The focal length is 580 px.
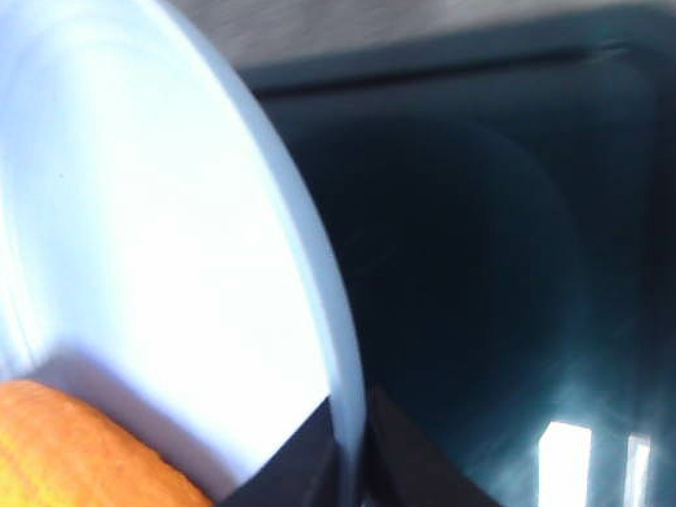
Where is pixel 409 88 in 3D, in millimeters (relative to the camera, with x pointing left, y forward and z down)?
(-22, 181, -51)

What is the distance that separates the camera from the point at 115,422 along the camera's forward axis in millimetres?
181

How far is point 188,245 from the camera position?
14.3 centimetres

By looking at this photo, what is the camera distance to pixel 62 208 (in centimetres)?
18.4

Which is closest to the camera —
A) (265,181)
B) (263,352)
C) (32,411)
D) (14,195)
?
(265,181)

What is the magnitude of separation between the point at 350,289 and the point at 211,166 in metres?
0.079

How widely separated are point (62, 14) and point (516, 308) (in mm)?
139

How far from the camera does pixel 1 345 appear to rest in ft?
0.706

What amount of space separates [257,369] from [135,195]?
0.190 feet

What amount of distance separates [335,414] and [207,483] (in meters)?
0.075

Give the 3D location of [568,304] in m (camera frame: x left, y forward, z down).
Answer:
(-0.062, 0.155, 0.014)

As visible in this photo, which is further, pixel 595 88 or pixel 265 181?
pixel 595 88

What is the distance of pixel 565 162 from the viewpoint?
0.155 metres

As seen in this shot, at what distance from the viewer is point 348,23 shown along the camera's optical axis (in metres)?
0.194

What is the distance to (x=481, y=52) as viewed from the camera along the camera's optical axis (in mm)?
168

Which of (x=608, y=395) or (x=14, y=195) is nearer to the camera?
(x=608, y=395)

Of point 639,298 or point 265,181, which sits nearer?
point 265,181

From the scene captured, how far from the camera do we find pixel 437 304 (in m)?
0.176

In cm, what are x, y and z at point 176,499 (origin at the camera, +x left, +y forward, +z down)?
(4.1, 14.8, 6.2)

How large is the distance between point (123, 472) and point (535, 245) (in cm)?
12.6

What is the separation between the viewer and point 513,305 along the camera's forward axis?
16.3cm

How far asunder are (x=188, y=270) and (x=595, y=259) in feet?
0.343

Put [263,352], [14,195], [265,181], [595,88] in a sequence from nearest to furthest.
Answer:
[265,181], [263,352], [595,88], [14,195]
